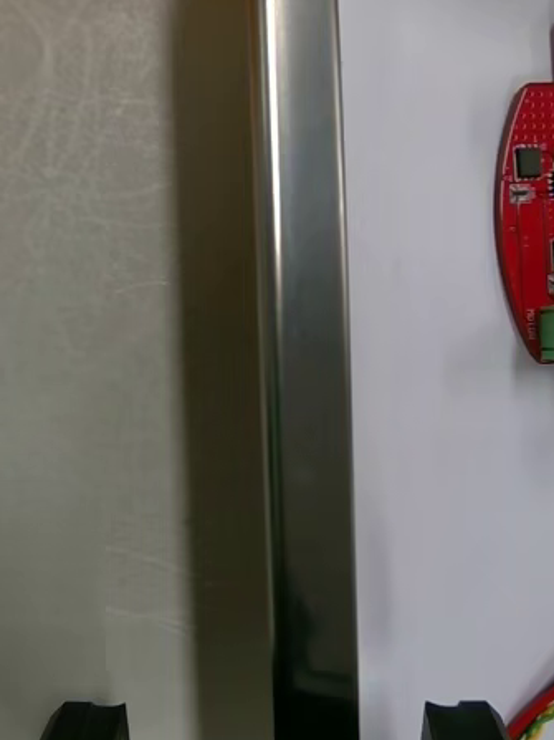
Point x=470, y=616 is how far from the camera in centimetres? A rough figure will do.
13 cm
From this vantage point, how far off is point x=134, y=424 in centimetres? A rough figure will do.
11 cm
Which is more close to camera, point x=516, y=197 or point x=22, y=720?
Point x=22, y=720
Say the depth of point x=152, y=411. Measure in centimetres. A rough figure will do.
11 cm
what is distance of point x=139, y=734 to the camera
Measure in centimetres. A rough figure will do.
11 cm
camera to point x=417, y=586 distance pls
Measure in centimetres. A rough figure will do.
13 cm
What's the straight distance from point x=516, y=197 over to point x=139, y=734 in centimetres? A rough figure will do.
12 cm
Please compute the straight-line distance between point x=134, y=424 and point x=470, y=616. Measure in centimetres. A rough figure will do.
8 cm
